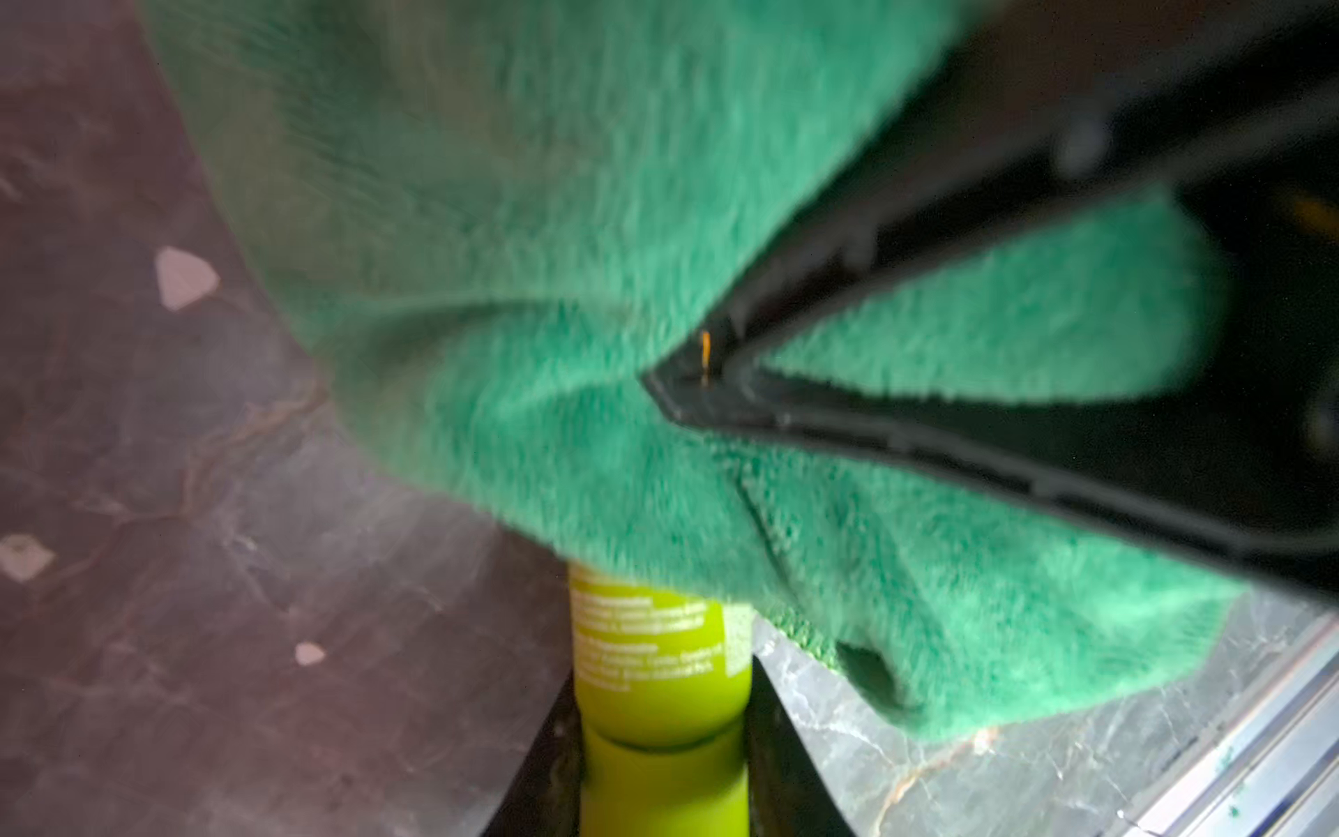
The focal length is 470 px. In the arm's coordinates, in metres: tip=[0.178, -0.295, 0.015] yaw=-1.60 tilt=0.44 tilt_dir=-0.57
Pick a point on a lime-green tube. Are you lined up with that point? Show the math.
Lime-green tube: pixel (662, 649)
Where the gripper would land: (666, 680)
Gap right in the picture ≈ -0.006 m
Gap up in the picture ≈ 0.018 m
Picture right, in the arm's axes = (cos(yaw), sin(yaw)) = (cos(-1.60), sin(-1.60)) = (-0.029, -1.000)
Picture up, in the arm's axes = (-sin(yaw), cos(yaw)) = (1.000, -0.029)
Move = gap right * picture right + gap up * picture up = -0.006 * (-0.029, -1.000) + 0.018 * (1.000, -0.029) = (0.018, 0.005) m
Goal = tip + move = (0.178, -0.295) + (0.018, 0.005) = (0.196, -0.290) m
Distance to move = sqrt(0.018^2 + 0.005^2) = 0.019 m
Lined up (within 0.02 m)? 0.019 < 0.02, so yes
